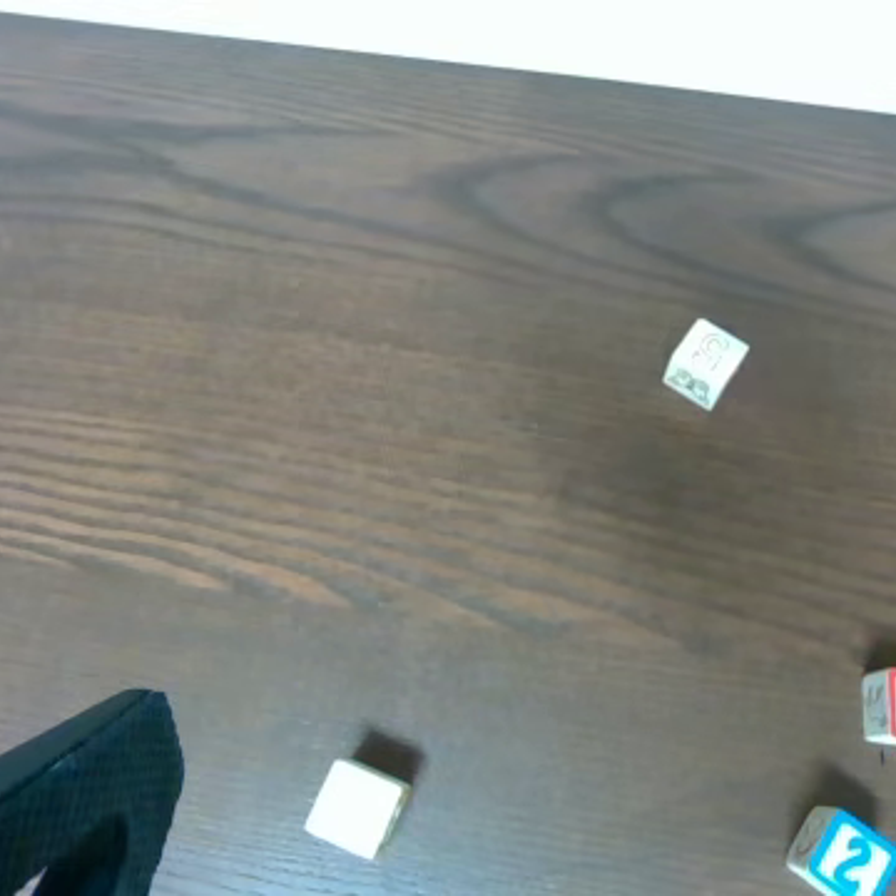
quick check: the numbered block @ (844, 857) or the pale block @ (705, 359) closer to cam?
The numbered block.
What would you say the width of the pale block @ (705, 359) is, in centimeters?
Approx. 3.0 centimeters.
